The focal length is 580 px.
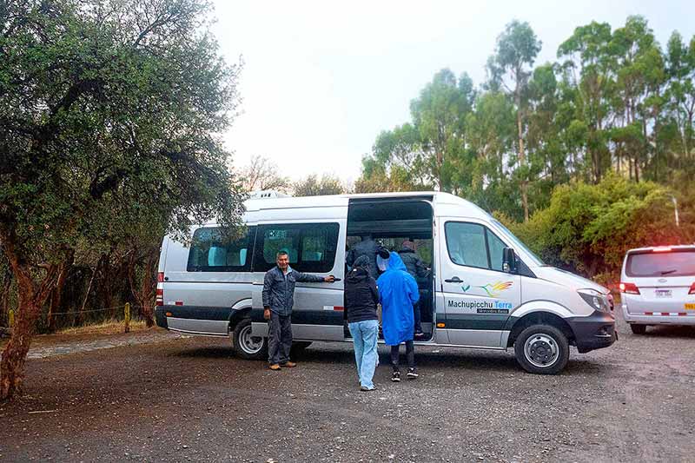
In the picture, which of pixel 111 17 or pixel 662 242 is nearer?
pixel 111 17

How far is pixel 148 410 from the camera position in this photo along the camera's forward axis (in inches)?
263

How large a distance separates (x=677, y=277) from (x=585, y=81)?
3632 centimetres

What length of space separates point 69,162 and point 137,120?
3.01ft

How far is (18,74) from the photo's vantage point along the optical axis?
5836 mm

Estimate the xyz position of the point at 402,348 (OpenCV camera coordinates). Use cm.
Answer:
(108, 229, 1130)

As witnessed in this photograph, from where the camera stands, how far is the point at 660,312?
12.3 m

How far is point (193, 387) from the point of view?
7938 millimetres

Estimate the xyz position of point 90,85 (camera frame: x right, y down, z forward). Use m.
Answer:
(-2.82, -1.60, 6.34)

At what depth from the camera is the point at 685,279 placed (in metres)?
12.0

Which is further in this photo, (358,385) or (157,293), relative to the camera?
(157,293)

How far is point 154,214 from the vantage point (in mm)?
7312

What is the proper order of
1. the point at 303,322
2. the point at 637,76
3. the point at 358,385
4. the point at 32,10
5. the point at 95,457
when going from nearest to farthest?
1. the point at 95,457
2. the point at 32,10
3. the point at 358,385
4. the point at 303,322
5. the point at 637,76

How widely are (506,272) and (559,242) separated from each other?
2627 cm

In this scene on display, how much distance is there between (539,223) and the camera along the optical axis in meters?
34.3

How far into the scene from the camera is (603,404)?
22.3ft

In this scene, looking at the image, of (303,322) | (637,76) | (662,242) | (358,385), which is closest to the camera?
(358,385)

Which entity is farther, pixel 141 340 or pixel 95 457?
pixel 141 340

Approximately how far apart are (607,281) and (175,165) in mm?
27703

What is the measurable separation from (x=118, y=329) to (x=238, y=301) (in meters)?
8.97

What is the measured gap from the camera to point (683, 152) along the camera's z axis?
1655 inches

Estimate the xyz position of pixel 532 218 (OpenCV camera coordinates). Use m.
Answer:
(11.91, -0.84, 37.09)

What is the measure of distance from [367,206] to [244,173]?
14.6 m
